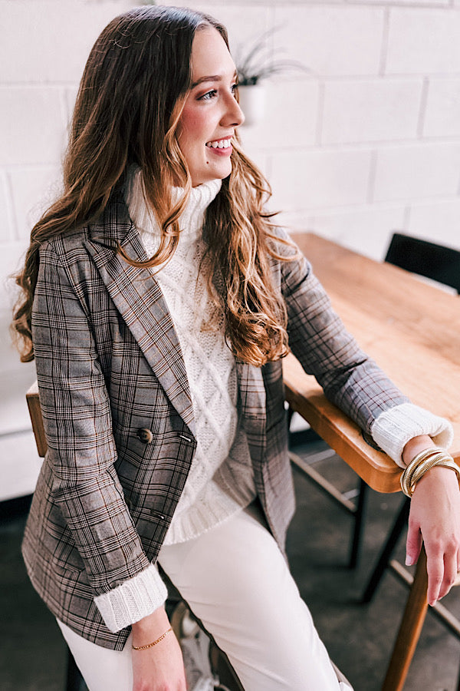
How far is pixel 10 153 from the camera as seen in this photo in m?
1.45

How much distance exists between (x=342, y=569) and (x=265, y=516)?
791mm

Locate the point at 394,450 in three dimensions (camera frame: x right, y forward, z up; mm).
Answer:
(236, 785, -150)

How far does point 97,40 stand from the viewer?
2.42 feet

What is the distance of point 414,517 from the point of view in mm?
768

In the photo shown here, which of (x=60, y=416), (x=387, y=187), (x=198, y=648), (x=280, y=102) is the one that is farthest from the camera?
(x=387, y=187)

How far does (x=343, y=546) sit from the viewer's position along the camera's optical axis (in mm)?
1711

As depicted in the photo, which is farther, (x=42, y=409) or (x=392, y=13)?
(x=392, y=13)

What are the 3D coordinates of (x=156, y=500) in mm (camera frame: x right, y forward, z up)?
(-114, 852, -242)

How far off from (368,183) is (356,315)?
904mm

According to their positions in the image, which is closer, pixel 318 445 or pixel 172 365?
pixel 172 365

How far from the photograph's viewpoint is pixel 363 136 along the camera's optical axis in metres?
1.89

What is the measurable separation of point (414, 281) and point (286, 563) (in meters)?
0.85

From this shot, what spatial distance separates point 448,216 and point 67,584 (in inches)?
77.8

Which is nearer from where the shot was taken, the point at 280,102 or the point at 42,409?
the point at 42,409

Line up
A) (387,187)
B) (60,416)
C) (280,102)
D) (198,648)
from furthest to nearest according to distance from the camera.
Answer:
(387,187) → (280,102) → (198,648) → (60,416)

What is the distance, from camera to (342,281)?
1.47 metres

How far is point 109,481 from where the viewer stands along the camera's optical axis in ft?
2.61

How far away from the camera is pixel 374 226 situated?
205 cm

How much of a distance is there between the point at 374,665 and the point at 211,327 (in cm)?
102

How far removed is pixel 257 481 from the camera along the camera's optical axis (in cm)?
97

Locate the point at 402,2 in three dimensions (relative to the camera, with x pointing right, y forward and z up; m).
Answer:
(0.55, 1.74, 1.09)

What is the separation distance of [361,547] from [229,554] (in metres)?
0.84
